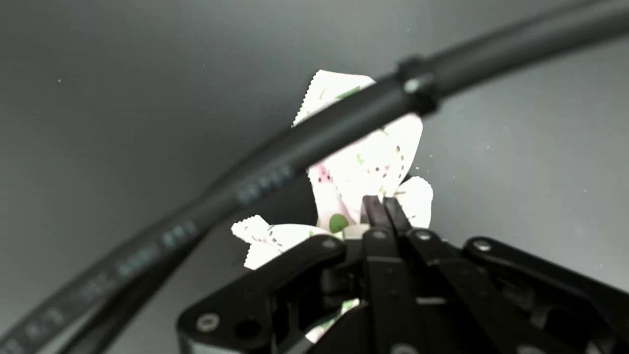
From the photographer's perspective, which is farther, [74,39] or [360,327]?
[74,39]

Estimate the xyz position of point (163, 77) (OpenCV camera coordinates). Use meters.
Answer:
(-0.100, -0.066, 0.235)

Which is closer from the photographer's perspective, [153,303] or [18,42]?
[18,42]

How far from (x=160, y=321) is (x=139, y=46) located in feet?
0.656

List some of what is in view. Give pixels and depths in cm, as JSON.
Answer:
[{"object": "cloth", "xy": [357, 184], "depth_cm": 17.9}]

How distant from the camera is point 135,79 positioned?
23.5 cm

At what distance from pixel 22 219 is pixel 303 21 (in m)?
0.238

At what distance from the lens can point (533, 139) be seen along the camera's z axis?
26.1 cm

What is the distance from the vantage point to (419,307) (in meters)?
0.086

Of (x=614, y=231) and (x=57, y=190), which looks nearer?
(x=57, y=190)

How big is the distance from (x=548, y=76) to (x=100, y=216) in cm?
32.9

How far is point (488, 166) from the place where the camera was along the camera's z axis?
0.863 feet

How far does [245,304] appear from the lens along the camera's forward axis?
0.091 m

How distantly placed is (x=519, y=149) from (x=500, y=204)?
43 mm

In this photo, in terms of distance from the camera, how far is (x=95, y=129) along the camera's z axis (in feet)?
0.791

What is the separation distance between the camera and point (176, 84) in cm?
23.7

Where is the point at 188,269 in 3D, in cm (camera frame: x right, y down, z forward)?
(-9.6, 6.8, 27.0)

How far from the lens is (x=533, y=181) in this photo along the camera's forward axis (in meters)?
0.268
